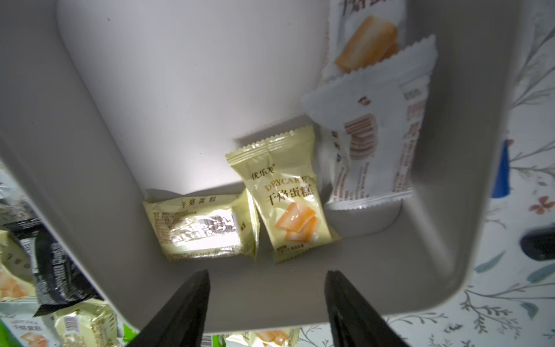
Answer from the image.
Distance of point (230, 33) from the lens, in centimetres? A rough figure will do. Around 10cm
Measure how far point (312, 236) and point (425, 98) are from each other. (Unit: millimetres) Around 96mm
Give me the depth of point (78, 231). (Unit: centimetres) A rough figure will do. Around 10cm
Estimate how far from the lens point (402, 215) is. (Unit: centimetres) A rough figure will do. Around 14cm
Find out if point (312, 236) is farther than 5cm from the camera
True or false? True
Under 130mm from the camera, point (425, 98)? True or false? True
